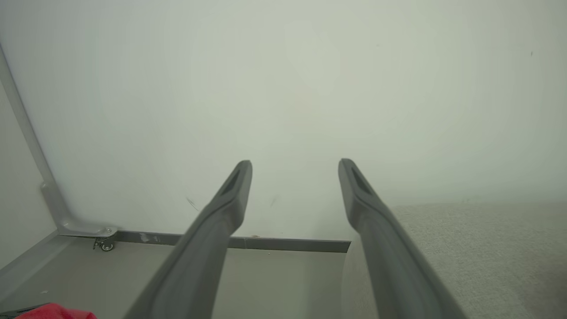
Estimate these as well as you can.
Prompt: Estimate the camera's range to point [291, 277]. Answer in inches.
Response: Depth: 27.3 inches.

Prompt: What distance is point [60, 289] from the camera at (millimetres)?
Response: It's 644 millimetres away.

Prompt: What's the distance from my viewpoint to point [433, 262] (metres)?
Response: The depth is 0.275 metres.

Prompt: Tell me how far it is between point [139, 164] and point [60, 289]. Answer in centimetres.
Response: Approximately 45.1 centimetres.

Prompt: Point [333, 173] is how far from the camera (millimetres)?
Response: About 641 millimetres from the camera.

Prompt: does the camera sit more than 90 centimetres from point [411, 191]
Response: No

